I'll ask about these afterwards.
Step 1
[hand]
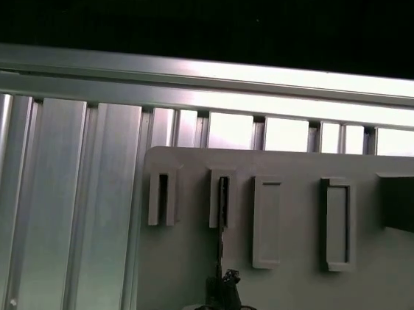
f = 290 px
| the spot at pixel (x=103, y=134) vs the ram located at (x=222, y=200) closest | ram located at (x=222, y=200) |
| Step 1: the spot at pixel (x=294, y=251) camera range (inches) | 7.7 |
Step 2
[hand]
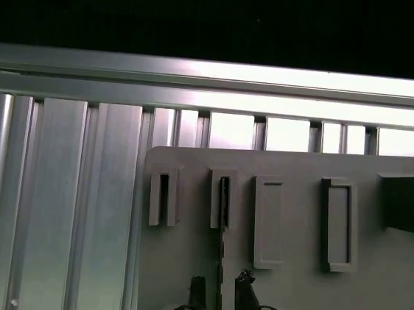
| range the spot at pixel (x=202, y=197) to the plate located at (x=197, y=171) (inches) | 0.7 |
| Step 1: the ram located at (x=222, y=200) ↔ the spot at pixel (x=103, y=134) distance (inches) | 3.7 |
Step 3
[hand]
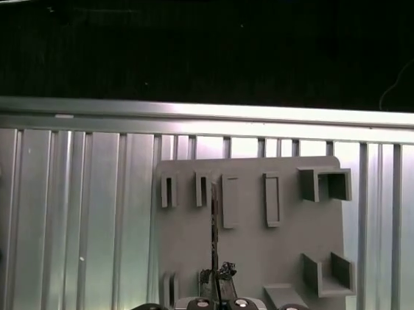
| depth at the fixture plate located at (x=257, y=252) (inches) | 12.8 |
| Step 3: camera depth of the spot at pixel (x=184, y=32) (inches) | 44.3 |
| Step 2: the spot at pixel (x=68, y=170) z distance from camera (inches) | 7.7 |
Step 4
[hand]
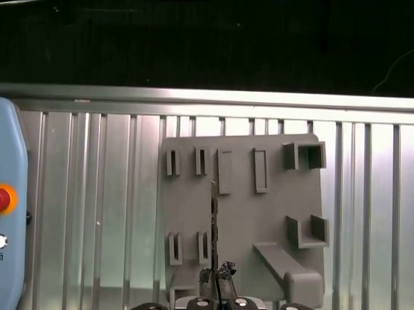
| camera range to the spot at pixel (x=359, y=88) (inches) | 48.1 |
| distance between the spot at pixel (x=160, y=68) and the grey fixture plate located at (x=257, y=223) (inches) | 36.7 |
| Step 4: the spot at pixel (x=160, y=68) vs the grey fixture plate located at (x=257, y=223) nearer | grey fixture plate located at (x=257, y=223) |
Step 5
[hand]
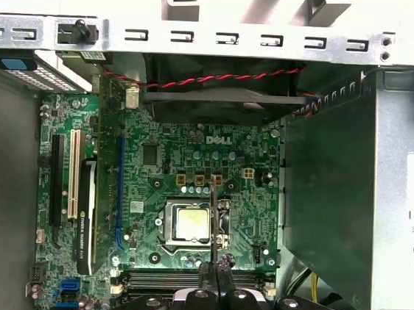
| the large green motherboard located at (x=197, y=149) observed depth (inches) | 11.7 |
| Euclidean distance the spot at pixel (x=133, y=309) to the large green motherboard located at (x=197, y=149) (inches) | 8.2 |
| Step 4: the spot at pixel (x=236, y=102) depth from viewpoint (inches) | 15.6 |
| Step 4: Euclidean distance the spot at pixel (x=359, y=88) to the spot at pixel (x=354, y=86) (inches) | 0.9 |
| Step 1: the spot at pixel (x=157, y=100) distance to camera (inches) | 8.0 |
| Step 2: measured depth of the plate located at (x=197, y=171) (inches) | 7.7 |
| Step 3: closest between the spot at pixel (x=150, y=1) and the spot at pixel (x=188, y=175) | spot at pixel (x=188, y=175) |
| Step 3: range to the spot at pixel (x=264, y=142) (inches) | 13.3 |
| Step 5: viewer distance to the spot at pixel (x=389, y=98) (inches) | 6.4 |
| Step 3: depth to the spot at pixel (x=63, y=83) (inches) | 43.2 |
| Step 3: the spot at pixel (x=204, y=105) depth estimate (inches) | 13.2 |
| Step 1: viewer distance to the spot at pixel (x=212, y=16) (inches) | 37.6 |
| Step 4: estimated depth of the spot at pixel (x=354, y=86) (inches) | 48.0 |
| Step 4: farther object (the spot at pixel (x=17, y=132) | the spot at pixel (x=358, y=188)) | spot at pixel (x=358, y=188) |
